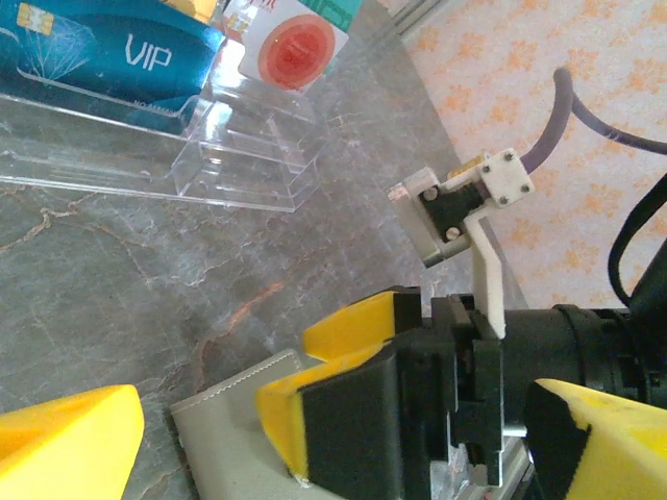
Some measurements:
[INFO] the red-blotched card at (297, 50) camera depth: 10 in
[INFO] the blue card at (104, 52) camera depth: 7 in
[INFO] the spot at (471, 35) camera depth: 30 in
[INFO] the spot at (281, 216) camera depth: 12 in
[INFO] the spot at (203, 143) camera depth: 9 in
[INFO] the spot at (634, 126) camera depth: 24 in
